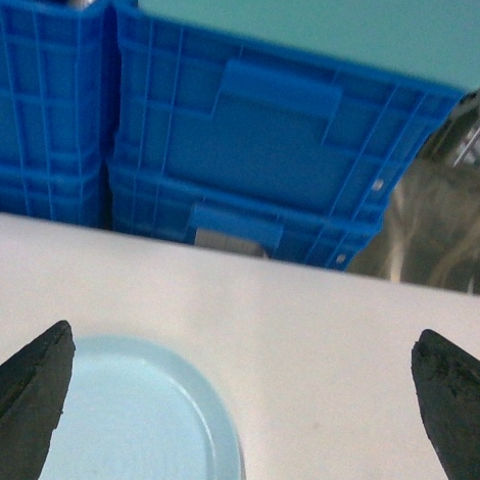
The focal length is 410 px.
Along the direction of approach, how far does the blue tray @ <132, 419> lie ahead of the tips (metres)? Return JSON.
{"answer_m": 0.116}
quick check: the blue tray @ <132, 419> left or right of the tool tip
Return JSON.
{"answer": "left"}
